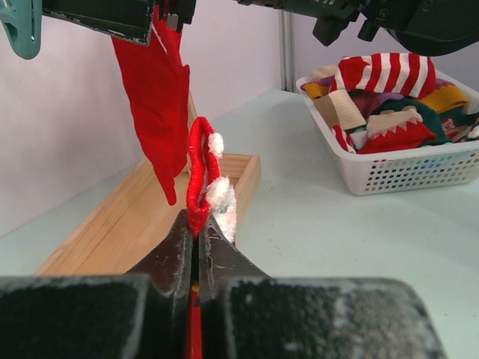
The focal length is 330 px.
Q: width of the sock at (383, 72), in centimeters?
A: 6.5
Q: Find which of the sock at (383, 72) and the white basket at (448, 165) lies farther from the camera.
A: sock
